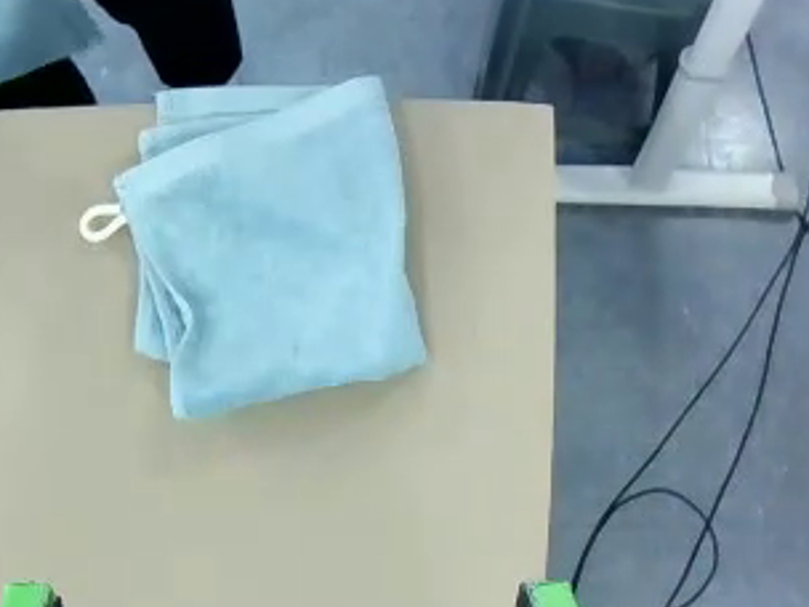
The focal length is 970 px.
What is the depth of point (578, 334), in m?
1.413
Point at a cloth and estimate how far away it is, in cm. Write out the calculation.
Position in the image: (262, 198)
Opposite edges: (138, 261), (402, 225)
Apparent span = √((402 - 138)² + (261 - 225)²) = 266 px
Physical span ≈ 16.3 cm
Distance from the camera = focal length · physical span / apparent span = 970 · 16.3 / 266 = 59.4 cm
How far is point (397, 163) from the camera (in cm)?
56.6
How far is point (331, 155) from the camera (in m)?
0.571
